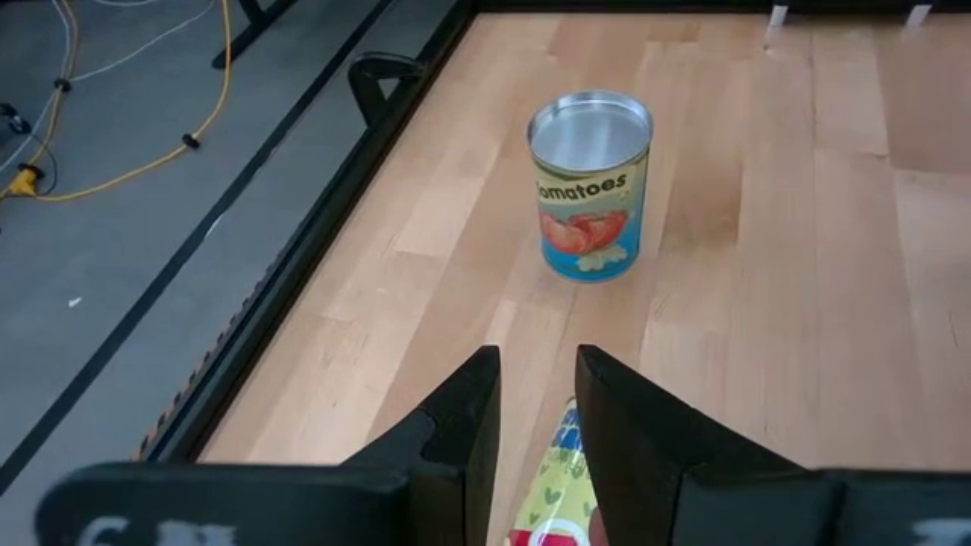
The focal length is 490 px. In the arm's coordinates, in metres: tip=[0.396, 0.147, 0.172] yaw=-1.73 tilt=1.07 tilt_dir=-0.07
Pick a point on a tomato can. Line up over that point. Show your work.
Tomato can: pixel (590, 187)
Spot straight below the gripper: (561, 517)
Gap right in the picture ≈ 0.031 m
Gap up in the picture ≈ 0.150 m
Picture right, in the arm's axes = (cos(yaw), sin(yaw)) = (cos(-1.73), sin(-1.73)) = (-0.159, -0.987)
Picture up, in the arm's axes = (-sin(yaw), cos(yaw)) = (0.987, -0.159)
Move = gap right * picture right + gap up * picture up = 0.031 * (-0.159, -0.987) + 0.150 * (0.987, -0.159) = (0.143, -0.054) m
Target = tip + move = (0.396, 0.147) + (0.143, -0.054) = (0.539, 0.093) m
Distance to move = sqrt(0.143^2 + (-0.054)^2) = 0.153 m
Already lined up (within 0.02 m)? 0.153 >= 0.02, so no
